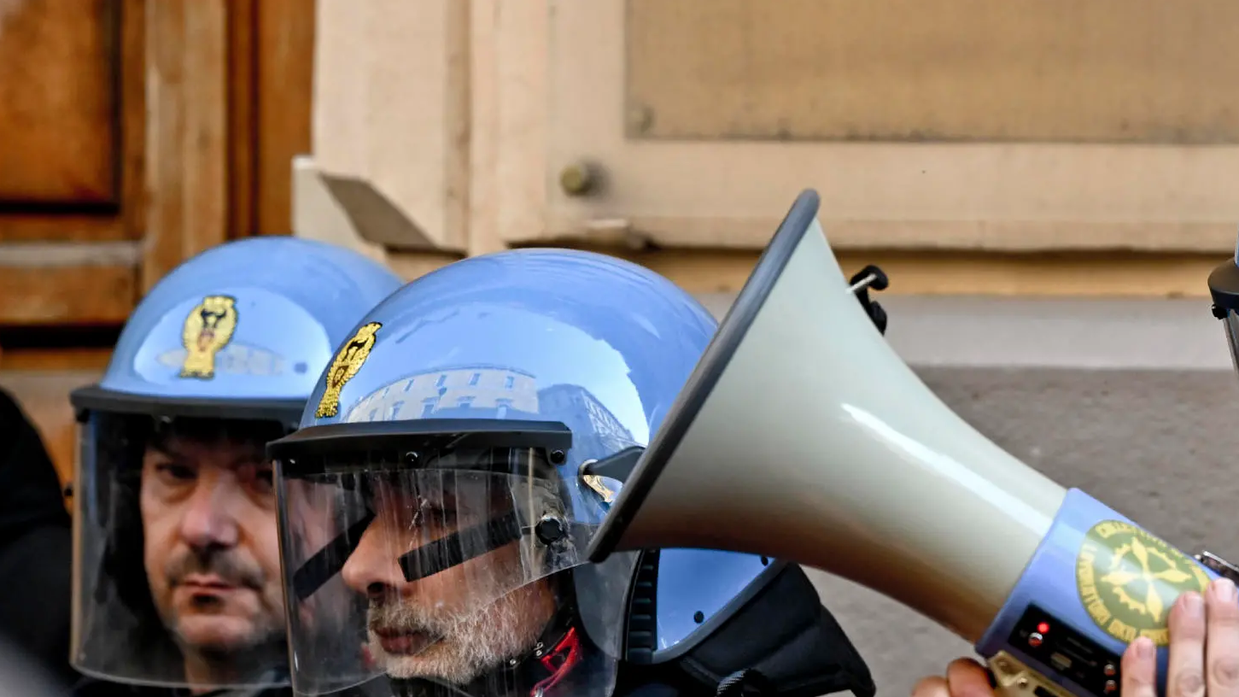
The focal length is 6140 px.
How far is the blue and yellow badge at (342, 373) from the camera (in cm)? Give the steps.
Edges: (372, 321), (317, 417)
True size ≈ 12.1 cm
Apparent size = √((372 - 317)² + (417 - 321)²) = 111 px
Distance = focal length × true size / apparent size = 6140 × 12.1 / 111 = 669.3 cm
